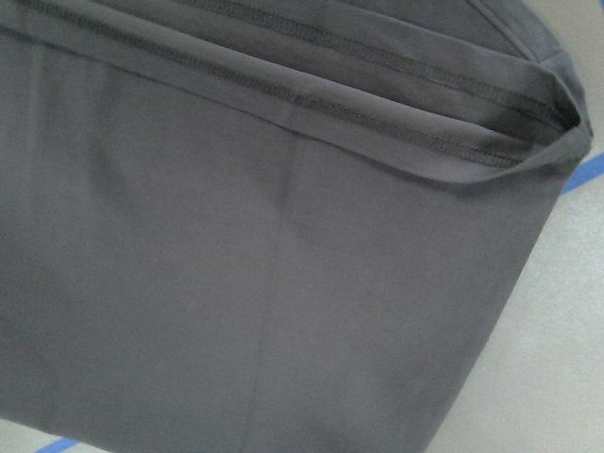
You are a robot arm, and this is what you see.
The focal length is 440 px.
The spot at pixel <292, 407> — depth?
about 287 mm
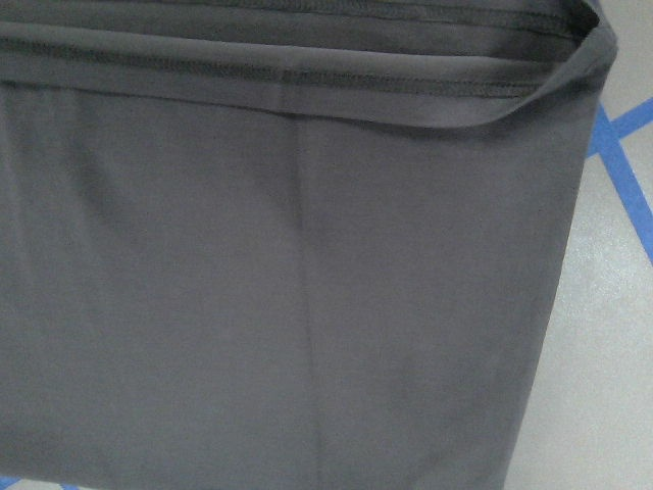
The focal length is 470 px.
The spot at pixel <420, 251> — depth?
about 247 mm
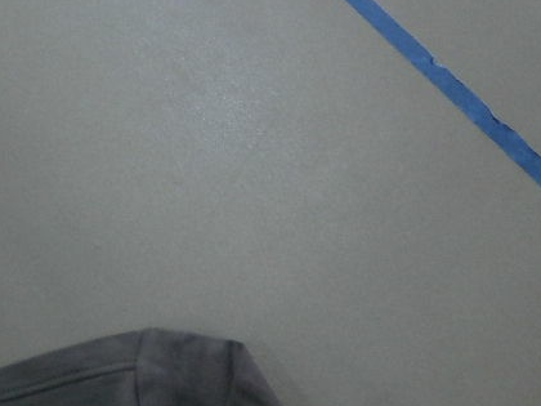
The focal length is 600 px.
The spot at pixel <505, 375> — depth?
about 239 mm
